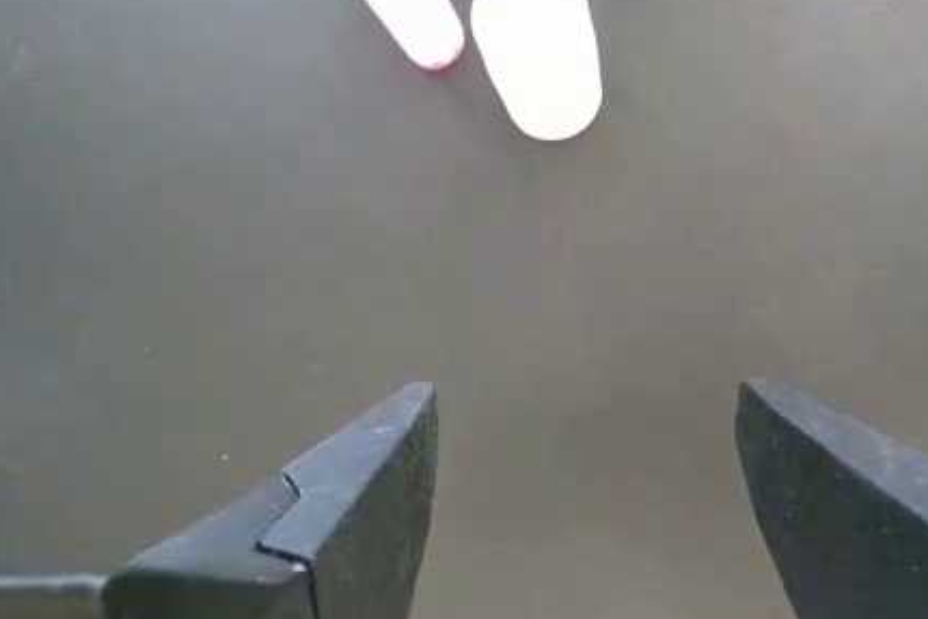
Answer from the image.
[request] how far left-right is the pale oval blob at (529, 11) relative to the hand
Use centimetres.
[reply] 1.4 centimetres left
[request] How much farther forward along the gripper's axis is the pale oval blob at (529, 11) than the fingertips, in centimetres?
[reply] approx. 10.6 centimetres
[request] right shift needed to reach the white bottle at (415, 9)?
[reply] no
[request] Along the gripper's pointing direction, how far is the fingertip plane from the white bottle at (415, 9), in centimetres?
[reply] approx. 14.1 centimetres
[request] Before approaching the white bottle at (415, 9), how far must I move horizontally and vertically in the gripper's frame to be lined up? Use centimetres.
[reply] 5.0 centimetres left and 6.5 centimetres up
